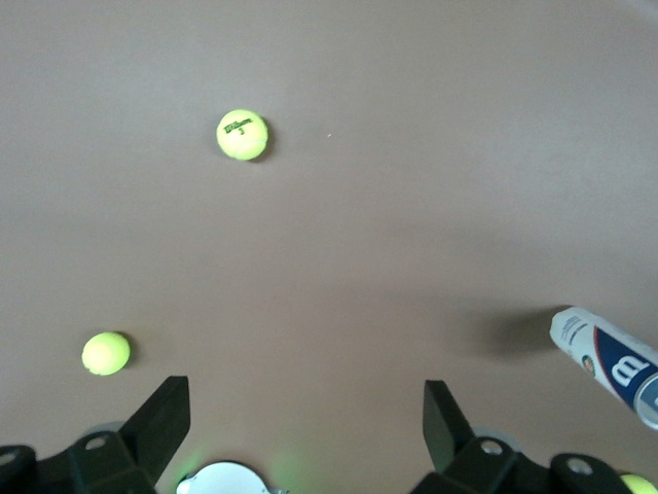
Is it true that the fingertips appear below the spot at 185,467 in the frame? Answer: No.
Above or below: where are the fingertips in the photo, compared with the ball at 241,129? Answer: Below.
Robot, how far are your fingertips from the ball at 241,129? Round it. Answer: 45 centimetres.
